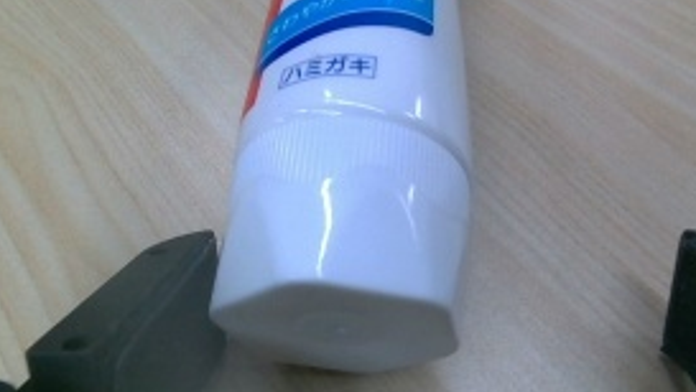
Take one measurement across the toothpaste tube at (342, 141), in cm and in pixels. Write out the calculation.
True size: about 3.5 cm
Edge pixels: (242, 131), (467, 154)
Size in pixels = sqrt((467 - 242)^2 + (154 - 131)^2) = 226 px
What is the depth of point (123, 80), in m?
0.134
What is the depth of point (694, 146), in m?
0.124
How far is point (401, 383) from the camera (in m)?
0.103
